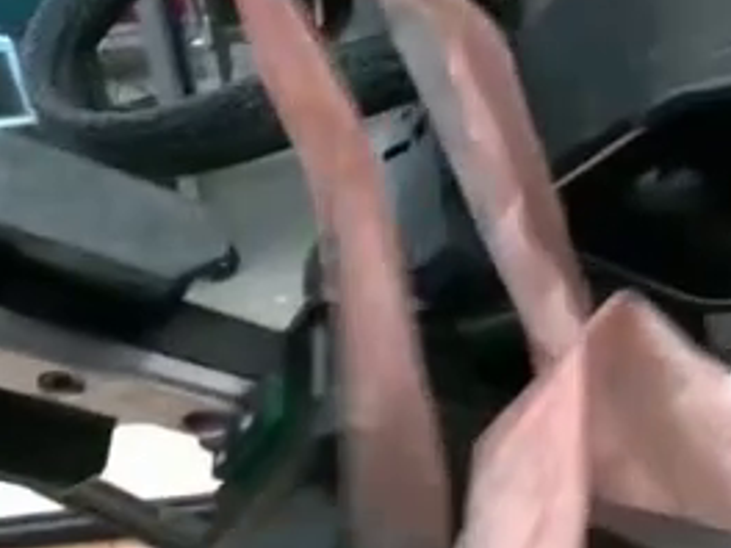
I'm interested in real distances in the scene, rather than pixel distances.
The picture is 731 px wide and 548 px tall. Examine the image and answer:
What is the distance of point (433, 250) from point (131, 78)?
264.3cm

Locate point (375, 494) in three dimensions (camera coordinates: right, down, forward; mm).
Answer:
(1, 24, 94)

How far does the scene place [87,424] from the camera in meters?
0.137

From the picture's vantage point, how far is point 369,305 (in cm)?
9.7

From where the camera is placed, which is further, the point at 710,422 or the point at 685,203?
the point at 685,203

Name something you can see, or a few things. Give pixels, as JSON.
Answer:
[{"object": "strip rises", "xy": [358, 186]}]

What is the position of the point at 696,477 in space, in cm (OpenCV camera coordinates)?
(3.2, 2.0, 8.6)

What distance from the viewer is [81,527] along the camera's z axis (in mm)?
632

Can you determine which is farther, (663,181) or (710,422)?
(663,181)

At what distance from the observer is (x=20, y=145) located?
0.106 m

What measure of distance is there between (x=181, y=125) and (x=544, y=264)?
77mm

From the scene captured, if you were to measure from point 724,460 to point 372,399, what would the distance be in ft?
0.117

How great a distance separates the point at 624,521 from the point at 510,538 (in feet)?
0.036

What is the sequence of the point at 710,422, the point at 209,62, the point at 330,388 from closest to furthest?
the point at 710,422 < the point at 330,388 < the point at 209,62

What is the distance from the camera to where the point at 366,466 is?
95mm

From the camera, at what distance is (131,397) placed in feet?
0.401

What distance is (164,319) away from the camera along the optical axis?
12.3 cm

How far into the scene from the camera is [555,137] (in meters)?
0.117
